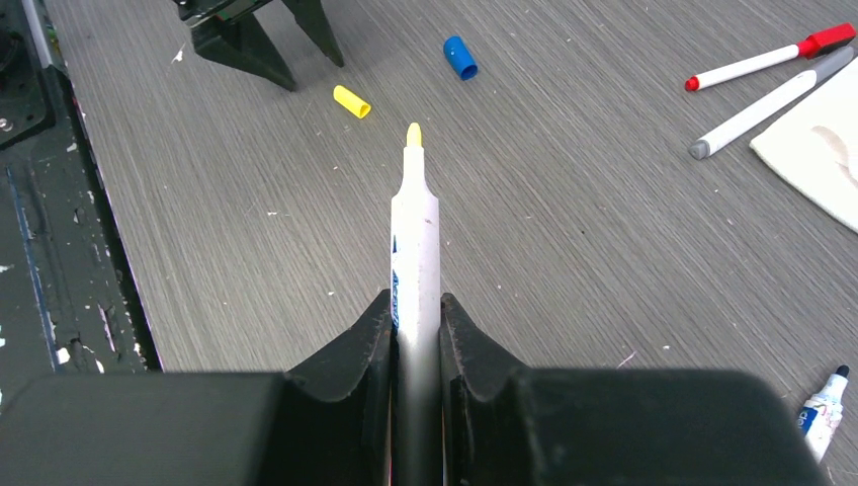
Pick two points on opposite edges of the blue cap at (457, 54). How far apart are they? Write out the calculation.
Real size ≈ 3.3 cm
Endpoints: (448, 39), (471, 77)
Apparent size = √((471 - 448)² + (77 - 39)²) = 44 px
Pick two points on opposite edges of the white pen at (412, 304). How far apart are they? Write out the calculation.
Real size ≈ 1.2 cm
Endpoints: (392, 304), (440, 304)
Apparent size = 440 - 392 = 48 px
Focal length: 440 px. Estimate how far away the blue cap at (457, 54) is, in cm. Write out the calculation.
Depth = focal length · real size / apparent size = 440 · 3.3 / 44 = 33.0 cm
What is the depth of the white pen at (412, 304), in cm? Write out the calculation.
Depth = focal length · real size / apparent size = 440 · 1.2 / 48 = 11.0 cm
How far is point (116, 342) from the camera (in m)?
0.31
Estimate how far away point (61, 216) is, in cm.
35.1
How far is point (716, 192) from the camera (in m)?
0.28
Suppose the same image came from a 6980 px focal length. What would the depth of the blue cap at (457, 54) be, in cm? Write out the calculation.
Depth = focal length · real size / apparent size = 6980 · 3.3 / 44 = 523.5 cm
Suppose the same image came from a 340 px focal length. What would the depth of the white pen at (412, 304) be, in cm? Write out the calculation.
Depth = focal length · real size / apparent size = 340 · 1.2 / 48 = 8.5 cm
